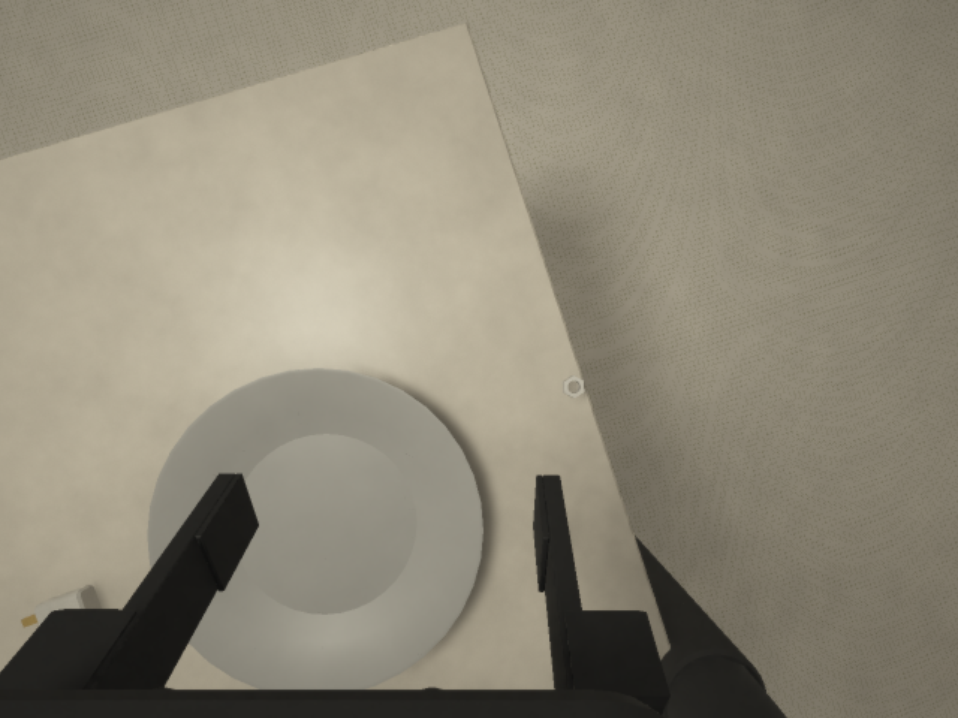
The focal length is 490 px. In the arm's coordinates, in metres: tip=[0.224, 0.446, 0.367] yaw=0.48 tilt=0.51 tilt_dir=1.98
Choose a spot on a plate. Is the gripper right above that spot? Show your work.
Plate: at (328, 530)
Going straight down, the gripper lands at: (449, 401)
Error right in the image: about -0.097 m
Error up in the image: about -0.103 m
Image right, in the arm's axes = (cos(yaw), sin(yaw)) = (cos(0.48), sin(0.48)) = (0.887, 0.462)
Image up, in the arm's axes = (-sin(yaw), cos(yaw)) = (-0.462, 0.887)
Move = error right * image right + error up * image up = -0.097 * (0.887, 0.462) + (-0.103) * (-0.462, 0.887) = (-0.038, -0.136) m
New position = tip + move = (0.224, 0.446) + (-0.038, -0.136) = (0.186, 0.310) m
Distance to move = sqrt((-0.038)^2 + (-0.136)^2) = 0.141 m
Lined up (within 0.02 m)? 0.141 >= 0.02, so no
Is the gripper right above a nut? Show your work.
Nut: at (580, 386)
Going straight down, the gripper lands at: (449, 401)
Error right in the image: about 0.106 m
Error up in the image: about 0.013 m
Image right, in the arm's axes = (cos(yaw), sin(yaw)) = (cos(0.48), sin(0.48)) = (0.887, 0.462)
Image up, in the arm's axes = (-sin(yaw), cos(yaw)) = (-0.462, 0.887)
Move = error right * image right + error up * image up = 0.106 * (0.887, 0.462) + 0.013 * (-0.462, 0.887) = (0.088, 0.061) m
New position = tip + move = (0.224, 0.446) + (0.088, 0.061) = (0.312, 0.507) m
Distance to move = sqrt(0.088^2 + 0.061^2) = 0.107 m
Lined up (within 0.02 m)? 0.107 >= 0.02, so no
